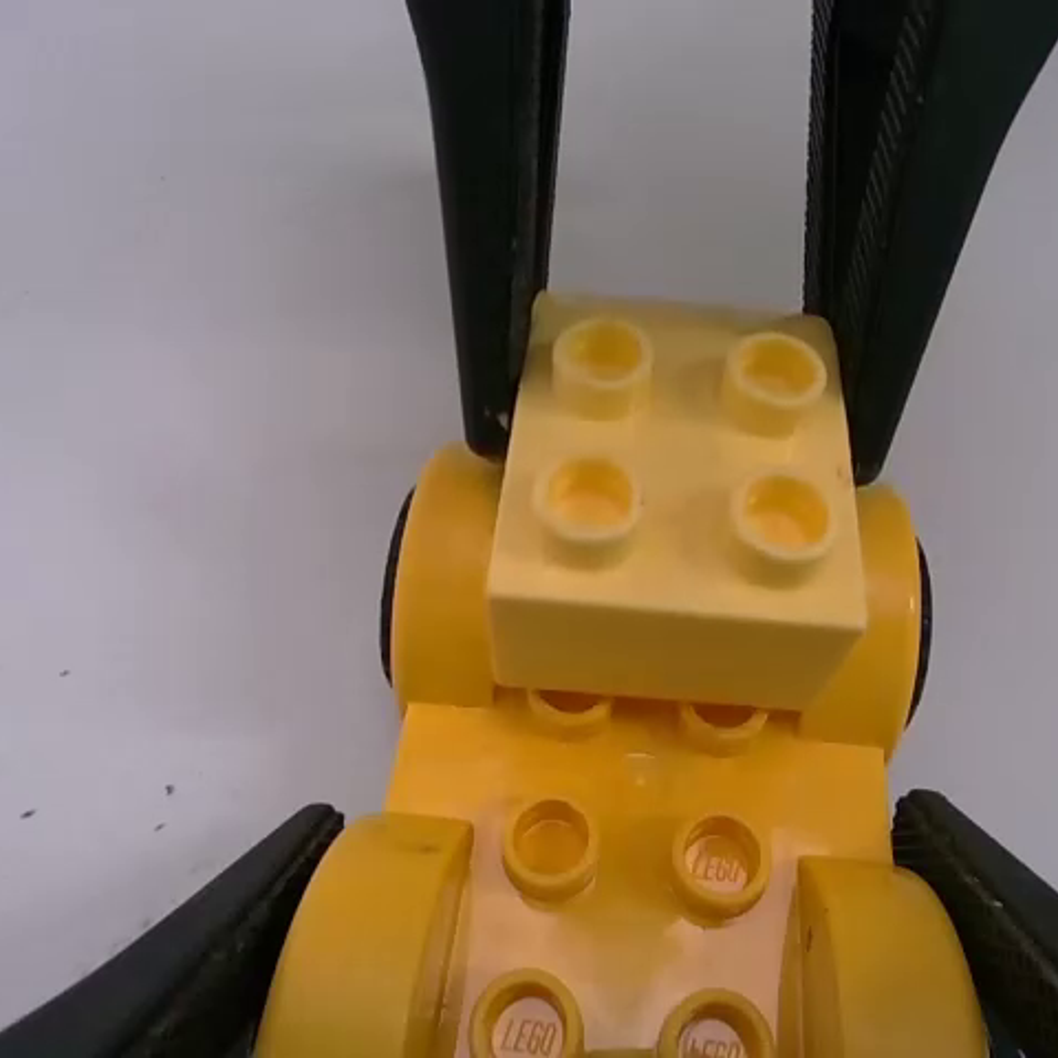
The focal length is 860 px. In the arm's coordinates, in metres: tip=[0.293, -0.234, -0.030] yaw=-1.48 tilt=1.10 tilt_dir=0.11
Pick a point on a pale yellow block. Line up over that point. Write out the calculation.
Pale yellow block: at (677, 644)
Spot straight below the gripper: (616, 849)
Offset right in the picture ≈ 0.007 m
Offset up in the picture ≈ 0.007 m
Picture right, in the arm's axes = (cos(yaw), sin(yaw)) = (cos(-1.48), sin(-1.48)) = (0.091, -0.996)
Picture up, in the arm's axes = (-sin(yaw), cos(yaw)) = (0.996, 0.091)
Move = offset right · picture right + offset up · picture up = 0.007 · (0.091, -0.996) + 0.007 · (0.996, 0.091) = (0.008, -0.006) m
Target = tip + move = (0.293, -0.234) + (0.008, -0.006) = (0.301, -0.240) m
Distance to move = √(0.008² + (-0.006)²) = 0.010 m
Lined up before moving (within 0.02 m)? 0.010 < 0.02, so yes
